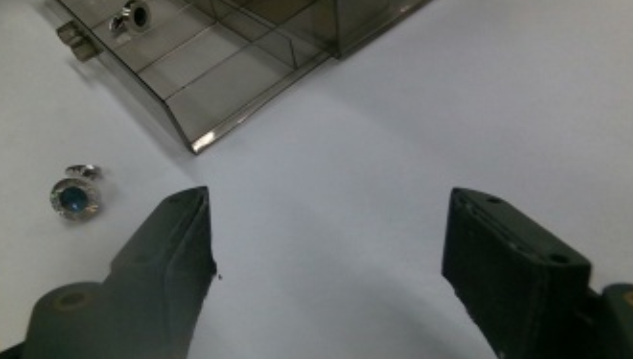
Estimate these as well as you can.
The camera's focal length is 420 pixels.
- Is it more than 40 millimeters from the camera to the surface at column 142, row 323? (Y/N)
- Y
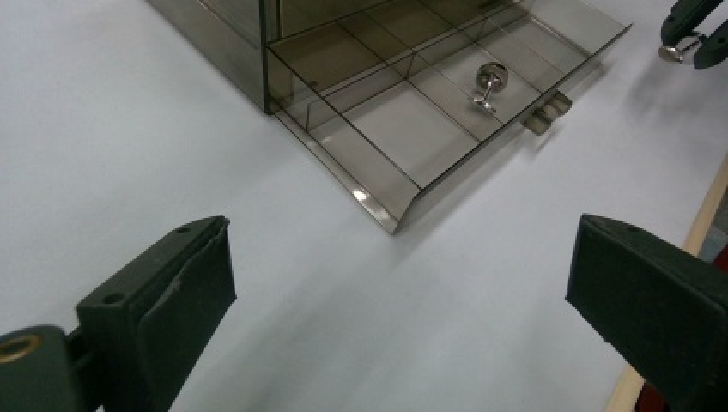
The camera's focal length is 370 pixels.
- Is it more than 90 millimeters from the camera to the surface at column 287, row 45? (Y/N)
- Y
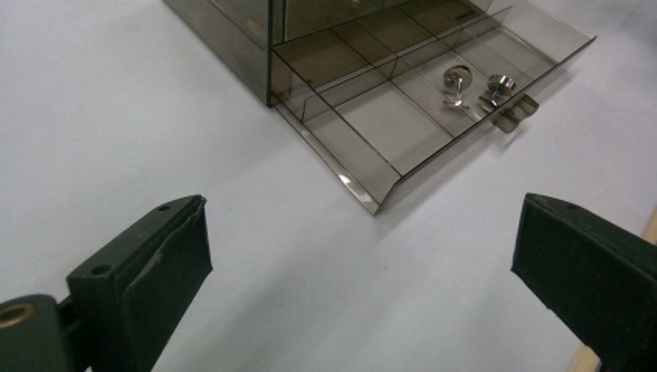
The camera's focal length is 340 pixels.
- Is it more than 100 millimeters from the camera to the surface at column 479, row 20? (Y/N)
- Y
